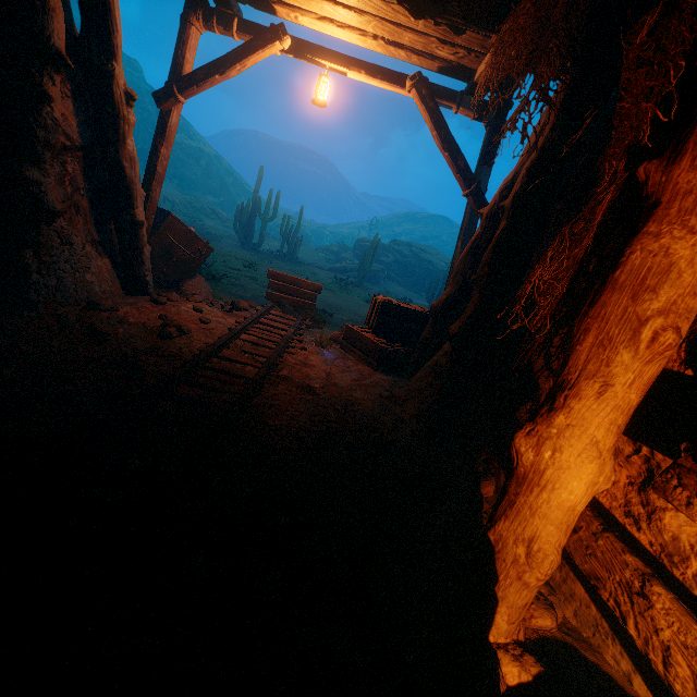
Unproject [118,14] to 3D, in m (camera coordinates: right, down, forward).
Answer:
(-2.34, -3.40, 3.55)

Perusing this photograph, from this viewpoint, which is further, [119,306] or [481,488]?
[119,306]

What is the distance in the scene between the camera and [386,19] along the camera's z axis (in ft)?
14.4

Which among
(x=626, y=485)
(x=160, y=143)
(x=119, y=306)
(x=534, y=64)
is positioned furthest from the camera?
(x=160, y=143)

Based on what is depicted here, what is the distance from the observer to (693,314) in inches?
55.9

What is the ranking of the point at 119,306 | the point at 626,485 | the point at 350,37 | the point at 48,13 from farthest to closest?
the point at 350,37 > the point at 119,306 > the point at 48,13 > the point at 626,485

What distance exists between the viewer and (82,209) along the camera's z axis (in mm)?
4258

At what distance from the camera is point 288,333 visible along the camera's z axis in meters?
5.80

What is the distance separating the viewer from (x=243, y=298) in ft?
32.4

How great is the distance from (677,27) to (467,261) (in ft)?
10.2

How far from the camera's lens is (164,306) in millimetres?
5246

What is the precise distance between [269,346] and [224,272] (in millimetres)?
8270

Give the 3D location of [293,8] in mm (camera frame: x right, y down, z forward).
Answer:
(-747, -4623, 4734)

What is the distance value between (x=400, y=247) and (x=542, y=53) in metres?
36.0

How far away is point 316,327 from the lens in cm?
802

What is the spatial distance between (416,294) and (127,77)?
5426cm

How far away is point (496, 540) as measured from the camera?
1.88 metres

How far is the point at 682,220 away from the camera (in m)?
1.39

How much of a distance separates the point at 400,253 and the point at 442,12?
33.8 meters

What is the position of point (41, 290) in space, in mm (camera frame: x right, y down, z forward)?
(-3223, -613, 3664)

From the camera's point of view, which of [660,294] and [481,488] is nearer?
[660,294]

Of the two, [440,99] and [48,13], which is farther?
[440,99]

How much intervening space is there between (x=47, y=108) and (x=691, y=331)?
16.9 ft
